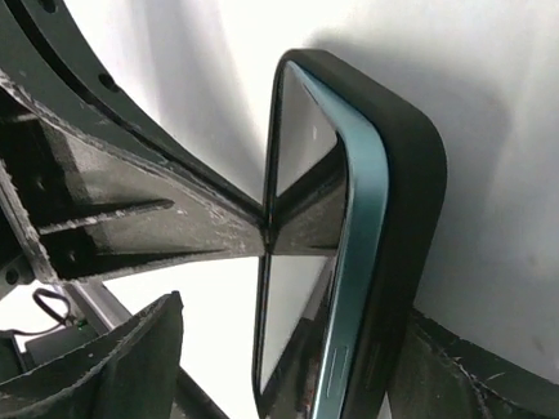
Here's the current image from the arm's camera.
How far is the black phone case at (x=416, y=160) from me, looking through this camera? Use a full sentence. The photo places the black phone case at a depth of 10.1 centimetres.
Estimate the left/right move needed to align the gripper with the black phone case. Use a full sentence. The horizontal offset in the image from the tool tip to the black phone case is 2.8 centimetres right.
